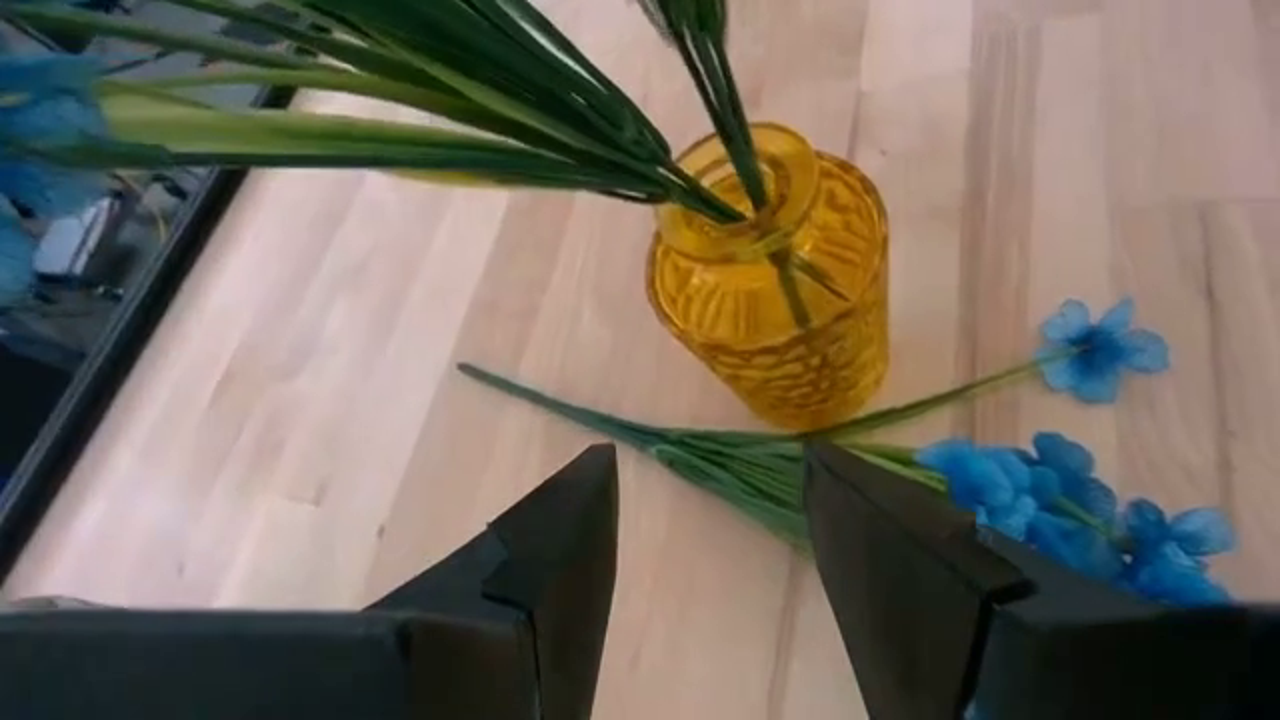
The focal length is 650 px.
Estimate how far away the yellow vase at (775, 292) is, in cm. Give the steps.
True size ≈ 6.8 cm
Opposite edges: (705, 363), (875, 193)
Size in pixels = √((875 - 705)² + (363 - 193)²) = 240 px
Depth = focal length × true size / size in pixels = 650 × 6.8 / 240 = 18.4 cm
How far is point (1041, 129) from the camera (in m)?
0.26
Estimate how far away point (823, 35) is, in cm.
33.6
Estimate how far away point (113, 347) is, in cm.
46.1
